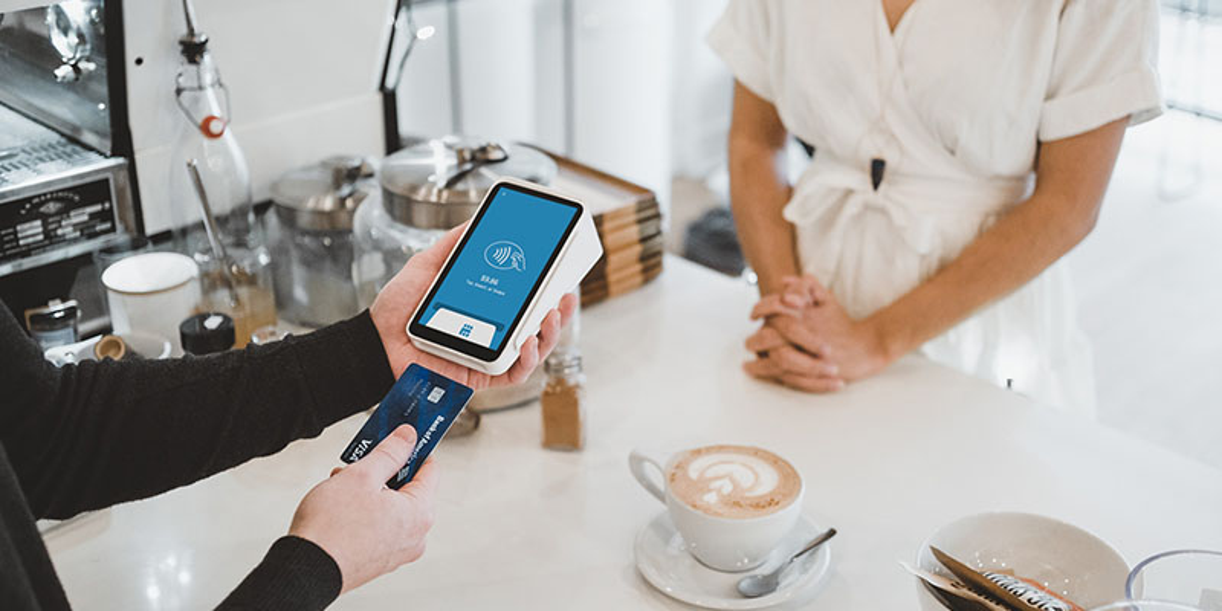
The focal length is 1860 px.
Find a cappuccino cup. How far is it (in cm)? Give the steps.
Pixel: (726, 501)
Endpoints: (628, 465), (796, 524)
Size in the image = sqrt((796 - 628)^2 + (524 - 465)^2) = 178 px
Real size ≈ 12.8 cm
Distance = focal length * real size / size in the image = 1860 * 12.8 / 178 = 133.8 cm
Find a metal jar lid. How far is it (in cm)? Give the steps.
Pixel: (454, 177)
Endpoints: (382, 194), (550, 158)
Size in the image = sqrt((550 - 382)^2 + (194 - 158)^2) = 172 px
Real size ≈ 14.6 cm
Distance = focal length * real size / size in the image = 1860 * 14.6 / 172 = 157.9 cm
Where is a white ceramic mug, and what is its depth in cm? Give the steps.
Pixel: (715, 529)
Endpoints: (628, 466), (775, 549)
Size in the image = sqrt((775 - 628)^2 + (549 - 466)^2) = 169 px
Real size ≈ 11.9 cm
Distance = focal length * real size / size in the image = 1860 * 11.9 / 169 = 131.0 cm
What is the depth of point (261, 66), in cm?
172.3
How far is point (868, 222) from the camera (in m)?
1.73
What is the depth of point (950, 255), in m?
1.71
